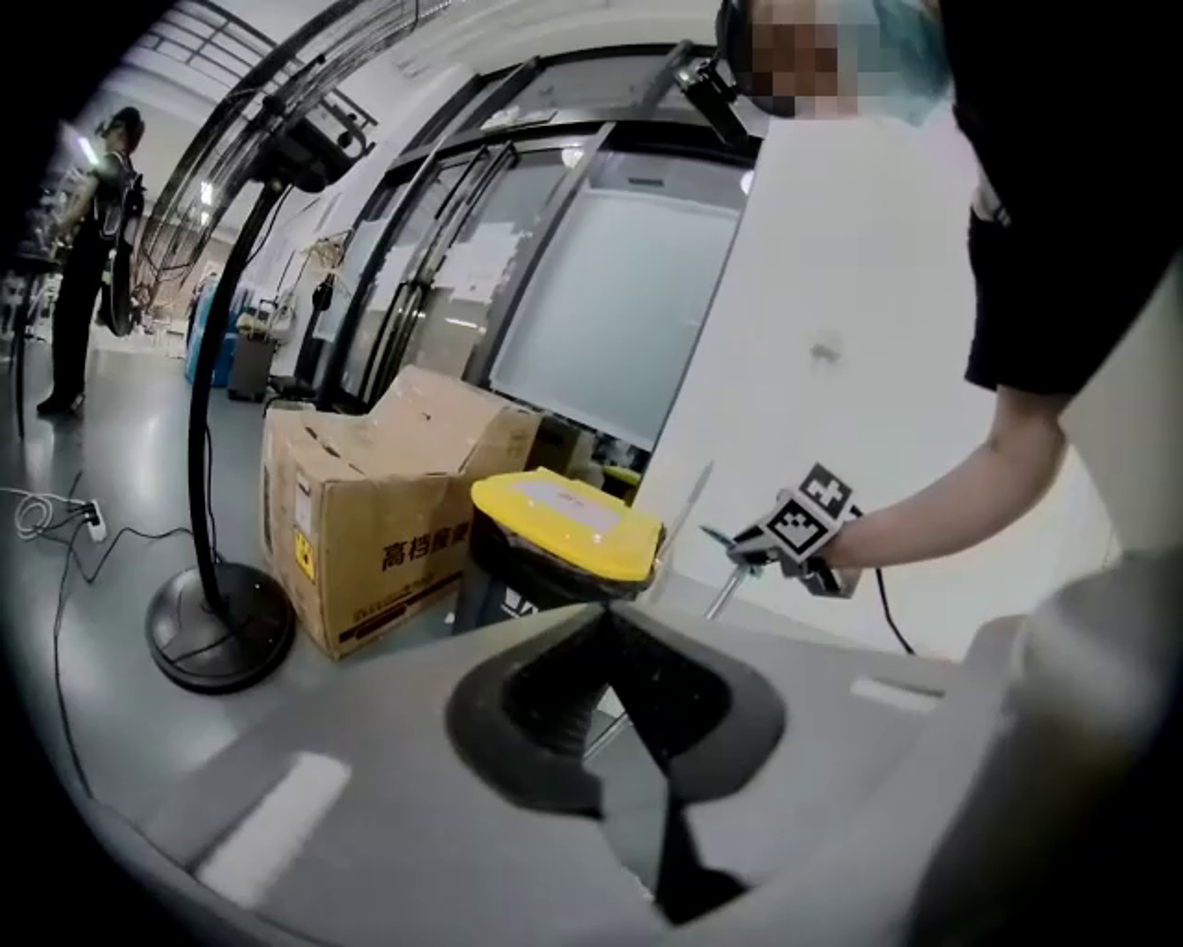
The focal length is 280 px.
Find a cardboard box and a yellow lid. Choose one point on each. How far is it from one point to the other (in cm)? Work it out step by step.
Cardboard box: pixel (366, 504), depth ~ 46.4 cm
Yellow lid: pixel (573, 520), depth ~ 48.7 cm
Offset in the image plane ~ 42.0 cm
Depth offset = 48.7 - 46.4 = 2.3 cm
Total distance = sqrt(offset in the image plane**2 + depth offset**2) = sqrt(42.0**2 + 2.3**2) = 42.1 cm
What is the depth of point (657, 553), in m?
0.617
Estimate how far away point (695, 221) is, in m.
1.012
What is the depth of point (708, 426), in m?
0.745
